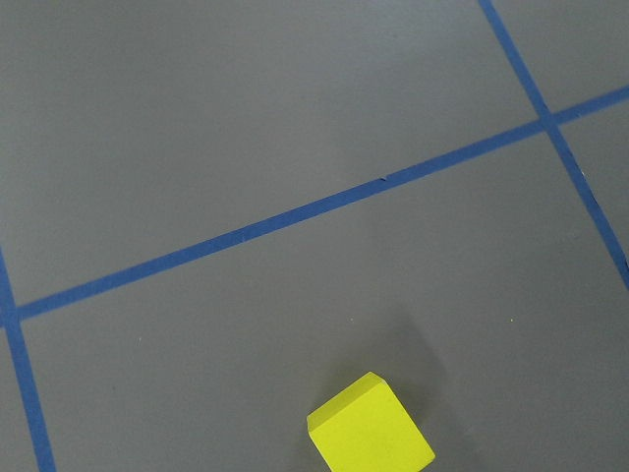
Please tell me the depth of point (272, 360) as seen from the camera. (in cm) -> 30.5
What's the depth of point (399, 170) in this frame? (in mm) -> 328
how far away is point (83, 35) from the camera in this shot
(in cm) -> 34.6
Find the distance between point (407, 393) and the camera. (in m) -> 0.302
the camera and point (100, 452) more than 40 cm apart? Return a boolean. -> false
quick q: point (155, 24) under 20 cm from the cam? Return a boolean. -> false
